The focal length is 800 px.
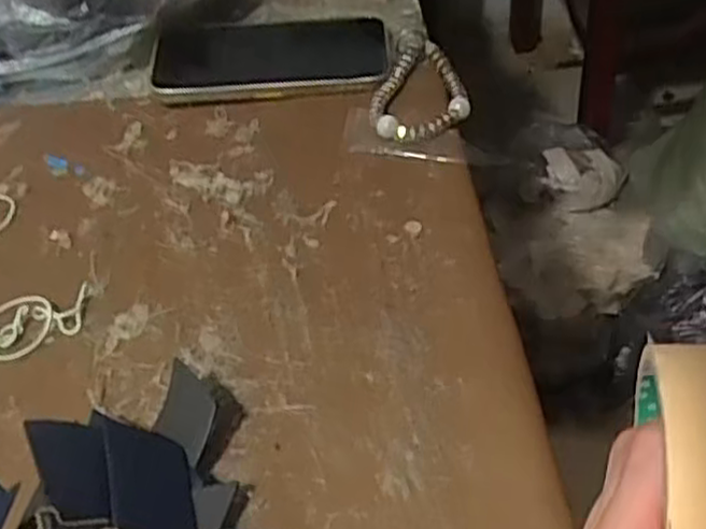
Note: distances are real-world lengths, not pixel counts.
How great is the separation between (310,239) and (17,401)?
0.551 ft

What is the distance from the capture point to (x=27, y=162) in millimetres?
521

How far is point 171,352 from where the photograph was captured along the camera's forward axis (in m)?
0.401

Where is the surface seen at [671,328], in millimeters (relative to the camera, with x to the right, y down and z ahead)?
(485, 97, 1173)

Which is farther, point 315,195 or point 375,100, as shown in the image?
point 375,100

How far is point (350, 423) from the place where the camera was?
0.358m

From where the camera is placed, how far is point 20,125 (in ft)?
1.814

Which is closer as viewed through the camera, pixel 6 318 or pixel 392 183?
pixel 6 318

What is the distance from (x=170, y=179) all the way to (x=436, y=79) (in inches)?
7.30

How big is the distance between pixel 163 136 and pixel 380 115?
140mm

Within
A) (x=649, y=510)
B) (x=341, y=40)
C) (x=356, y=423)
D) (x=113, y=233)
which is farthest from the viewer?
(x=341, y=40)

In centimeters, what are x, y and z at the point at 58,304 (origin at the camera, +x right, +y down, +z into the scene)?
(-15.2, 2.2, 42.9)

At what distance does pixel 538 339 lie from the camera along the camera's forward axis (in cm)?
114.3

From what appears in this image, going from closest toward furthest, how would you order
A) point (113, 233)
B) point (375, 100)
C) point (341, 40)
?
point (113, 233) → point (375, 100) → point (341, 40)

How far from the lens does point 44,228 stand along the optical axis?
1.571 ft

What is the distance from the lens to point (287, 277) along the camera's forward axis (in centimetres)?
43.1

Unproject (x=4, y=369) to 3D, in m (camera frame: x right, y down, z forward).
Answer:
(-0.170, 0.053, 0.405)

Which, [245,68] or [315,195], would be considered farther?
[245,68]

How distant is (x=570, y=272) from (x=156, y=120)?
0.785 meters

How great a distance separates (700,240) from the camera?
1153 mm

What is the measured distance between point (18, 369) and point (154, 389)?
7.1 centimetres

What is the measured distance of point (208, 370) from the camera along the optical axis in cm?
39.1

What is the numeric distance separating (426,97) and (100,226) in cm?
22.0
